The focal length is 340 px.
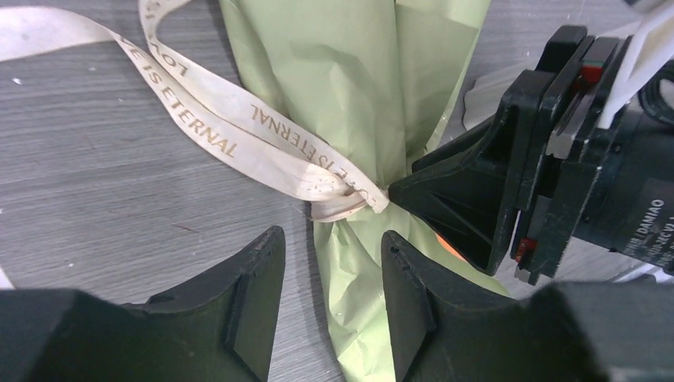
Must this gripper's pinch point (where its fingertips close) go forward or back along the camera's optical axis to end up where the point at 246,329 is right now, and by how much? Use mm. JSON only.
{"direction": "back", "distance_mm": 66}

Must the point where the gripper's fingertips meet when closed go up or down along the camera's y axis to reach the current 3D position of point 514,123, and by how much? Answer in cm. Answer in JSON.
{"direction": "up", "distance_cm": 4.3}

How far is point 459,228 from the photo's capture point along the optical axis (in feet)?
0.623

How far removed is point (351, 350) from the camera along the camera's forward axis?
247 mm

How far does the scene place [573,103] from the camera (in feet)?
0.382

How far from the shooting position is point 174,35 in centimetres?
22.1

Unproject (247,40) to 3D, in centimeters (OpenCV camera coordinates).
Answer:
(-5.7, -9.7, 21.7)

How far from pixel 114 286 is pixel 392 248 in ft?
0.616

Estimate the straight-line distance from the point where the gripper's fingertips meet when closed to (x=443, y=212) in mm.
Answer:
75

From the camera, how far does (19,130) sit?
0.621ft

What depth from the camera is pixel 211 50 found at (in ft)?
0.759

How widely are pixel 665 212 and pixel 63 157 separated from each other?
0.285 m

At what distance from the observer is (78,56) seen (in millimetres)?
200

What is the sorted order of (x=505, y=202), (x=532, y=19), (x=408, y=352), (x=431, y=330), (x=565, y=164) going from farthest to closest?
(x=532, y=19), (x=505, y=202), (x=565, y=164), (x=408, y=352), (x=431, y=330)

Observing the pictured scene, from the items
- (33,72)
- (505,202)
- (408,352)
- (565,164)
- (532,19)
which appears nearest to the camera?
(408,352)

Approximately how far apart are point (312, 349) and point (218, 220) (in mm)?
125

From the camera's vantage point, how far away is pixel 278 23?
0.193 metres

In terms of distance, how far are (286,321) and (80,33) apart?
0.750ft

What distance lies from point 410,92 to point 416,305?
0.164 m

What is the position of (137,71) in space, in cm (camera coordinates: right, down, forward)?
(-12.4, -7.6, 21.3)

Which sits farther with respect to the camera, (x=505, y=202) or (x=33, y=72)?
(x=33, y=72)

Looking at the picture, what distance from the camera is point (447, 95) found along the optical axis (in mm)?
209

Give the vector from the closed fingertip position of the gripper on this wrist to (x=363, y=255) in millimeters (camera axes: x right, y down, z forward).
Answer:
(21, 25, 87)

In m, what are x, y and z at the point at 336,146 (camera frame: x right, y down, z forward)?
(0.000, -0.029, 0.211)

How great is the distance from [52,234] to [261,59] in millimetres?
161

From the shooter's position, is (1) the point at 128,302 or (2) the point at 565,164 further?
(1) the point at 128,302
